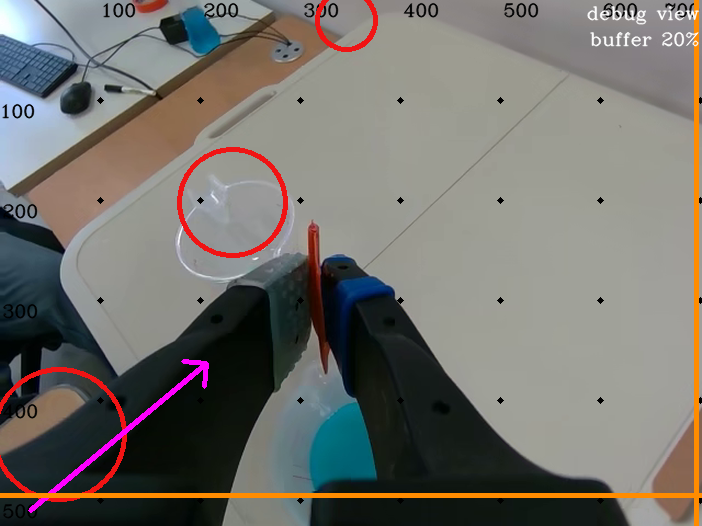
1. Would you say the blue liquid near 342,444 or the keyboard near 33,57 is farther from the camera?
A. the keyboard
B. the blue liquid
A
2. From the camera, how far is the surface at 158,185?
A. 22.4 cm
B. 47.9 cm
B
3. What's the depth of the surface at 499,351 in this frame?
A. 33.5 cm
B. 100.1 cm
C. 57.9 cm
A
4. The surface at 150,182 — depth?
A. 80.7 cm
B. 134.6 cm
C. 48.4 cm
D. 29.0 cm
C
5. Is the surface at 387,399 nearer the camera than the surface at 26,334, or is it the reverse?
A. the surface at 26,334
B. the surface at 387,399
B
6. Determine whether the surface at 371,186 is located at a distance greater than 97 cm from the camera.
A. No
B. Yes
A
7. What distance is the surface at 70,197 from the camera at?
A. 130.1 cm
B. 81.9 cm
B
